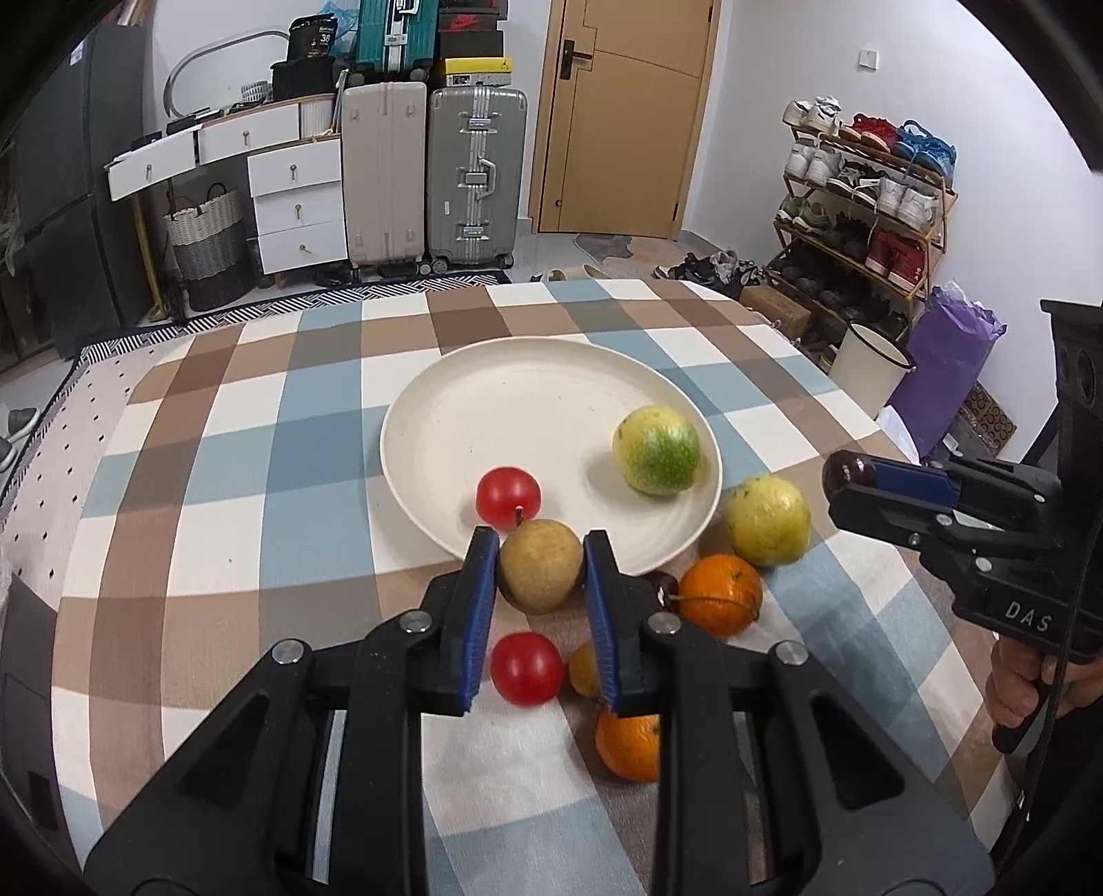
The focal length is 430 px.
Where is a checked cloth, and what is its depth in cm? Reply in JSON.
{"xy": [243, 521], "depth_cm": 23.0}
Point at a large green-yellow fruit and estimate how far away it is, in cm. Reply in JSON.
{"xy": [656, 446], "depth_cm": 24.9}
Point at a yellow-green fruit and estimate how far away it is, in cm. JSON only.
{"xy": [767, 515], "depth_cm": 22.1}
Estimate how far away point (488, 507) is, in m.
0.236
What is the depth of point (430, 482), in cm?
27.0
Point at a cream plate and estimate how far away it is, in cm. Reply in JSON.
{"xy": [542, 406], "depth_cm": 33.7}
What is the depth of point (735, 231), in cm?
213.2
